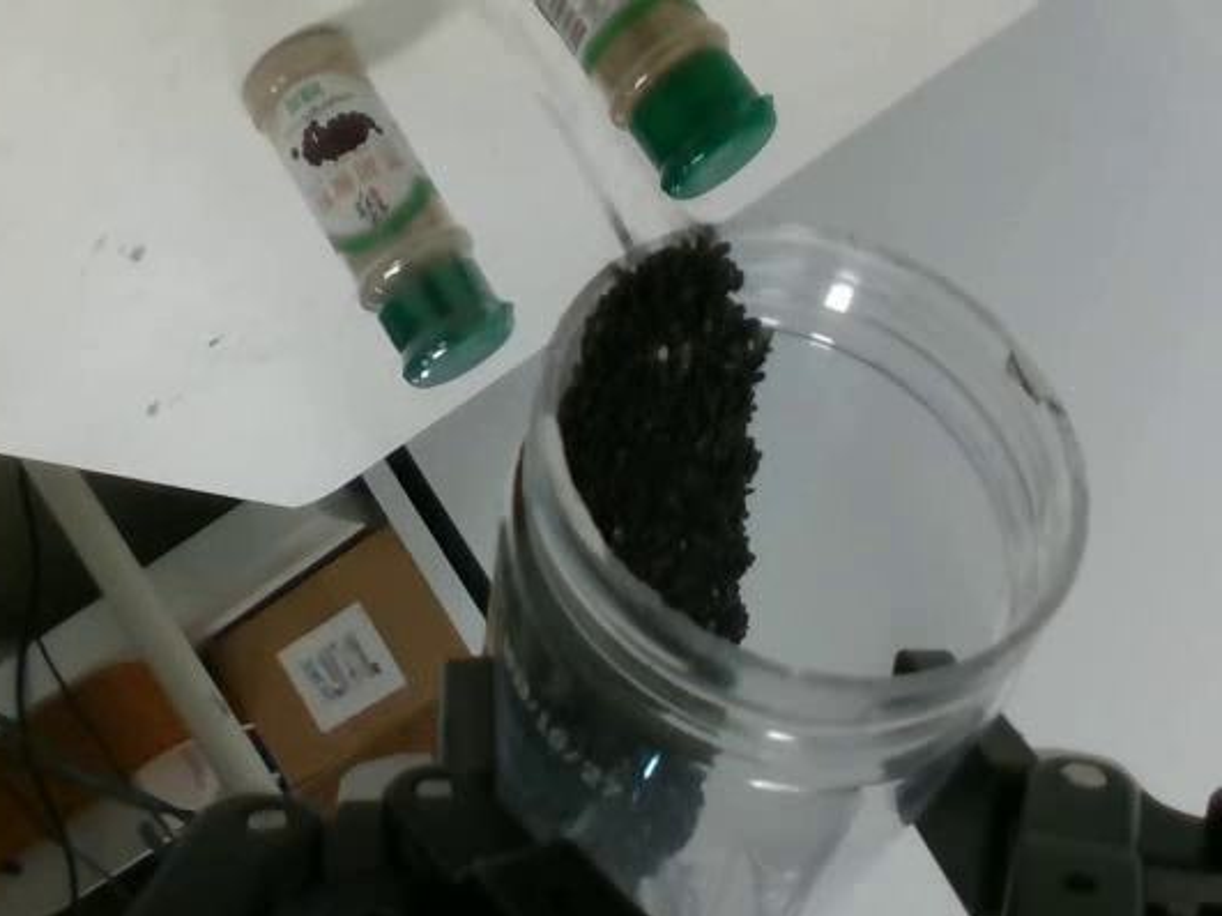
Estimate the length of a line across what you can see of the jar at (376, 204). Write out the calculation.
Actual size ≈ 3.4 cm
Opposite edges: (327, 234), (427, 174)
Size in the image = sqrt((427 - 327)^2 + (234 - 174)^2) = 117 px
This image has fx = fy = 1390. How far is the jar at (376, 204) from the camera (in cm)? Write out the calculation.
Depth = focal length * actual size / size in the image = 1390 * 3.4 / 117 = 40.4 cm
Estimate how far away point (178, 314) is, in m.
0.52
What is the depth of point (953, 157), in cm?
86.7
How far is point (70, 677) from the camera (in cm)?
124.5
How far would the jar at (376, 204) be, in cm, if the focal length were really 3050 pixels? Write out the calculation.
Depth = focal length * actual size / size in the image = 3050 * 3.4 / 117 = 88.6 cm
